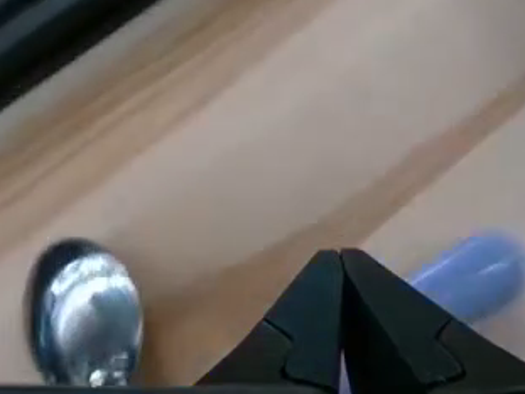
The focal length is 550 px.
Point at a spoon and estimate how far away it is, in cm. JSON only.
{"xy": [85, 317], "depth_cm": 12.5}
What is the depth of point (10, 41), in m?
0.142
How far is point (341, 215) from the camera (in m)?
0.142
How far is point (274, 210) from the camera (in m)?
0.142
